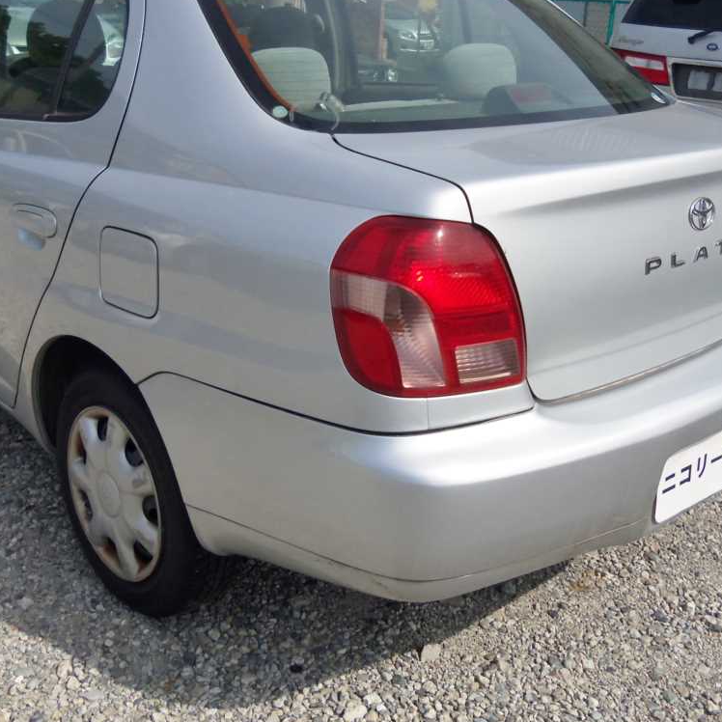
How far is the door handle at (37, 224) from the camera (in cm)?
223.3
